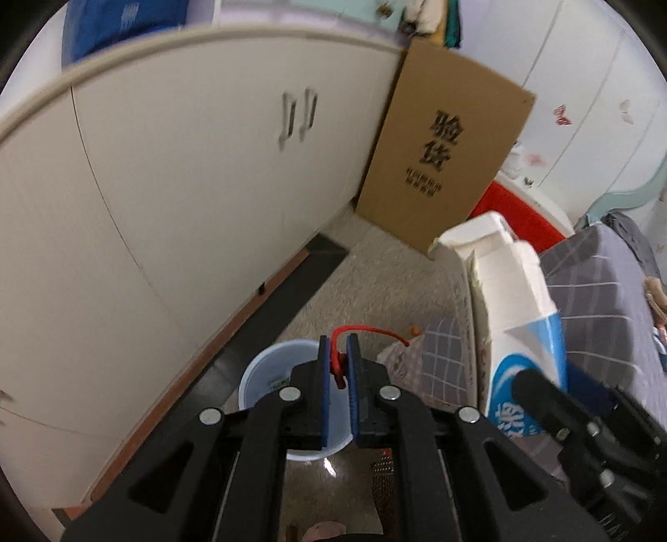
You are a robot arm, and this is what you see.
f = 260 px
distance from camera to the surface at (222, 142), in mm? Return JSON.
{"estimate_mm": 327}

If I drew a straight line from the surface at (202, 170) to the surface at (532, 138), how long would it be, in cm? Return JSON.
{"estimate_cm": 158.4}

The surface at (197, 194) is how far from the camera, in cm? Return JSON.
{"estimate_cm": 34.8}

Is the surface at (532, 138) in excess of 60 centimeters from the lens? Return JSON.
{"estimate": true}

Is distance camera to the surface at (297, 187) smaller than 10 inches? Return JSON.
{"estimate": false}

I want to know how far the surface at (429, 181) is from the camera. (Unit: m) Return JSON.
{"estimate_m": 0.865}

